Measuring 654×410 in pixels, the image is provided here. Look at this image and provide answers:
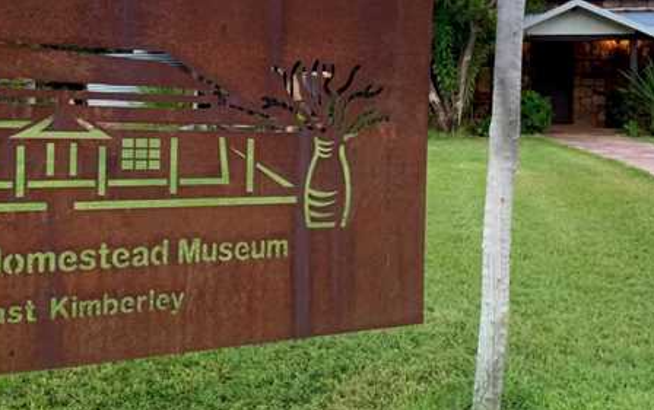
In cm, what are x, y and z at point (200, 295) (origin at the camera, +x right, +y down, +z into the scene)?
(-40, 28, 252)

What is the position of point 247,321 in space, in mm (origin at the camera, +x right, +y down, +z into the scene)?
(-259, 374, 2601)

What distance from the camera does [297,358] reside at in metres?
3.78

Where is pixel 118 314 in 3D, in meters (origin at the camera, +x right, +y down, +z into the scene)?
(-0.62, 0.32, 2.37)

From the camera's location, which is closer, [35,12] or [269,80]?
[35,12]

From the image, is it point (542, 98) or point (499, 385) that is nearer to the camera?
point (499, 385)

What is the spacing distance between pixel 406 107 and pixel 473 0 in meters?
13.1

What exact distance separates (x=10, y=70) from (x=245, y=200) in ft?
2.69

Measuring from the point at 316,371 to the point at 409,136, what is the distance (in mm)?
1272

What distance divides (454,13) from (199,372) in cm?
1300

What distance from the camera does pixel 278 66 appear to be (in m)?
2.55

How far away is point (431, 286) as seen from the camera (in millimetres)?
4923

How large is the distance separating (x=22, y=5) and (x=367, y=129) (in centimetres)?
121

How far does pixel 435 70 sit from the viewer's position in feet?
52.6

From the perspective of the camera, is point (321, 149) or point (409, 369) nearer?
point (321, 149)

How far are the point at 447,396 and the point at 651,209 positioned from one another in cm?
507

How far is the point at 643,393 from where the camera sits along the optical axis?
3418 millimetres

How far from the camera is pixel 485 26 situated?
15614mm

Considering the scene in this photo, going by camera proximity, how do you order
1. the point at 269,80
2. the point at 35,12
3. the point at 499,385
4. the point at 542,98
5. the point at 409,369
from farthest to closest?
the point at 542,98 → the point at 409,369 → the point at 499,385 → the point at 269,80 → the point at 35,12

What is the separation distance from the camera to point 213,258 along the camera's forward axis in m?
2.52

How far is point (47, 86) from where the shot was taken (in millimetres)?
2181

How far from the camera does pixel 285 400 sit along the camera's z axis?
331 centimetres

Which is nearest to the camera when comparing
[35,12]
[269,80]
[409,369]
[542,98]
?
[35,12]
